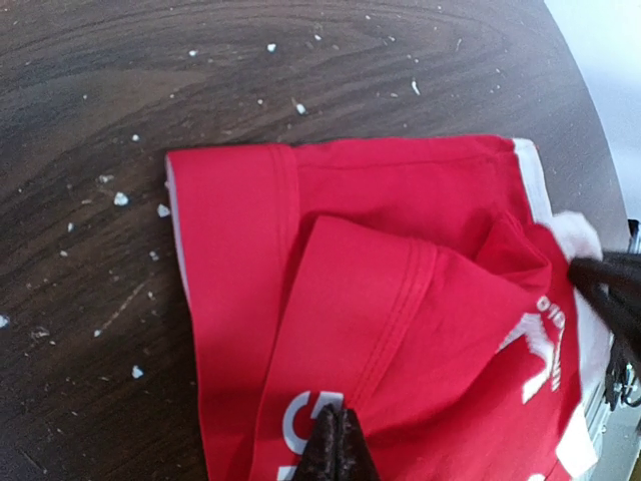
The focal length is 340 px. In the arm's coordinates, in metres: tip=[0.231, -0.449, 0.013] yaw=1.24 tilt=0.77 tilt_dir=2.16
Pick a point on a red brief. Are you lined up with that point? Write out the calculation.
Red brief: at (401, 302)
Where the gripper would land if lowered vertically: (324, 417)
Offset right in the image: about 0.010 m
Offset up in the image: about 0.037 m
Image right, in the arm's axes = (cos(yaw), sin(yaw)) = (cos(1.24), sin(1.24)) = (0.325, 0.946)
Image up, in the arm's axes = (-sin(yaw), cos(yaw)) = (-0.946, 0.325)
Move = offset right * image right + offset up * image up = 0.010 * (0.325, 0.946) + 0.037 * (-0.946, 0.325) = (-0.032, 0.021) m
Goal = tip + move = (0.231, -0.449) + (-0.032, 0.021) = (0.199, -0.428) m
Length of the move = sqrt((-0.032)^2 + 0.021^2) = 0.038 m
Lined up (within 0.02 m)? 0.038 >= 0.02, so no
